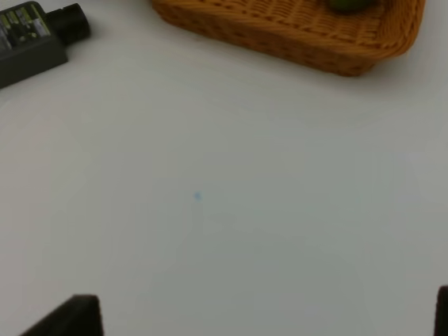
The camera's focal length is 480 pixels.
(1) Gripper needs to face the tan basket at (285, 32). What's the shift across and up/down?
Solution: 2.6cm to the right / 4.3cm up
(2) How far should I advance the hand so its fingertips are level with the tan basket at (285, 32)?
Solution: 36.7cm
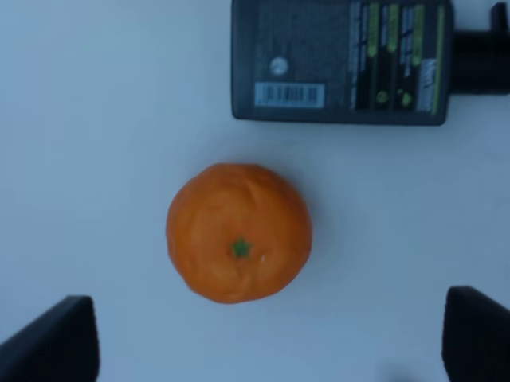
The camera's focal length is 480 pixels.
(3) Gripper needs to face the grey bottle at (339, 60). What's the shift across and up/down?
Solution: 3.7cm to the right / 4.5cm up
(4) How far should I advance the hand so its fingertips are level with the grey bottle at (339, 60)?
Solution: 14.3cm
